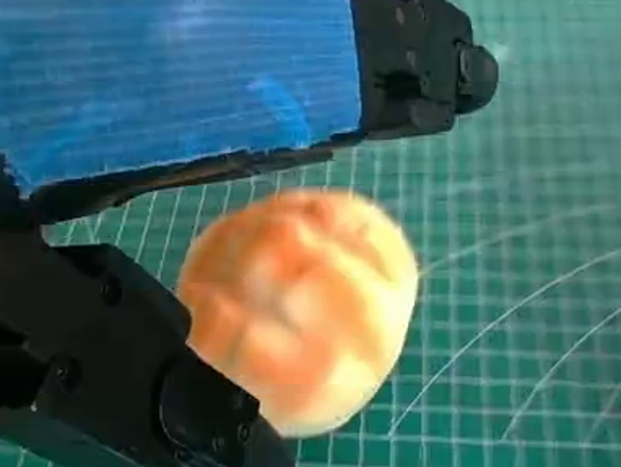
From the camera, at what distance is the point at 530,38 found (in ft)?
0.917

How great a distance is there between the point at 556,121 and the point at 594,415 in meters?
0.121

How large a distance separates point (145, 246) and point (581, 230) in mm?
161

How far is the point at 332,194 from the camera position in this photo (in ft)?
0.660

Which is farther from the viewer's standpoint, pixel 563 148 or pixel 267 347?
pixel 563 148

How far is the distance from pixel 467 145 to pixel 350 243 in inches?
3.57

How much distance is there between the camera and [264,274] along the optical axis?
17.6cm

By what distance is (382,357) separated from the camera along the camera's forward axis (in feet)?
0.594

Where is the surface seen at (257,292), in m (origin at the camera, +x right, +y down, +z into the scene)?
(-0.014, 0.016, 0.174)

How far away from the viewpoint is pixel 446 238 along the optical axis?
230 millimetres

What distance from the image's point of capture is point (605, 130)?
248 mm

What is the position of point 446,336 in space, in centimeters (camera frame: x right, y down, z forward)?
(4.6, 3.4, 21.1)

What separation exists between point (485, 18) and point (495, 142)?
7.4 cm

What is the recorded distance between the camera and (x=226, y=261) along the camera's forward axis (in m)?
0.179

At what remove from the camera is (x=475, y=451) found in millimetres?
190

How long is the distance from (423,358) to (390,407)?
20mm

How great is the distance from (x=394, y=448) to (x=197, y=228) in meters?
0.109

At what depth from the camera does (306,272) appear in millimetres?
177

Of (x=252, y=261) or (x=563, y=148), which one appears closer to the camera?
(x=252, y=261)

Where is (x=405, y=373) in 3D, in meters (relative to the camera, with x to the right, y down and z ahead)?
(0.031, 0.046, 0.206)
